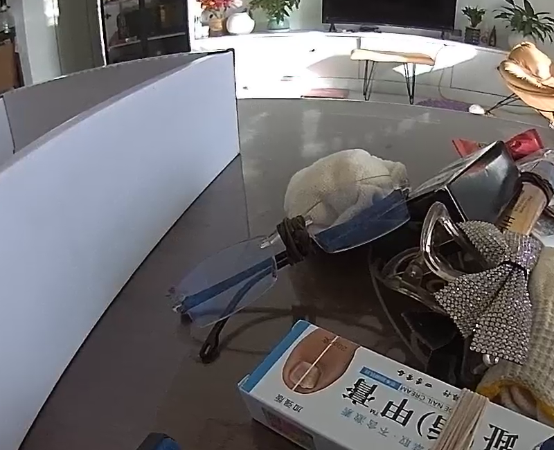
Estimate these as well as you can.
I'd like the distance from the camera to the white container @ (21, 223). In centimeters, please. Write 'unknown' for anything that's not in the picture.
15.8 cm
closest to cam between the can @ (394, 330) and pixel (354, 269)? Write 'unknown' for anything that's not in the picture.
unknown
